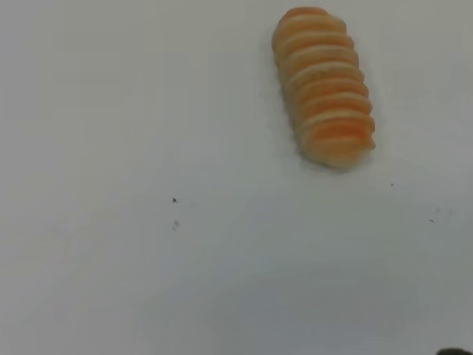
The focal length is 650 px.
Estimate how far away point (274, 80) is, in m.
0.531
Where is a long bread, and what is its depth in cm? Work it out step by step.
Location: (324, 89)
Edge pixels: (302, 8), (346, 168)
Span in the image = √((346 − 302)² + (168 − 8)²) = 166 px
True span ≈ 12.6 cm
Distance = focal length × true span ÷ span in the image = 650 × 12.6 ÷ 166 = 49.3 cm
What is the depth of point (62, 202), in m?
0.477
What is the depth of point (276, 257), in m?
0.449
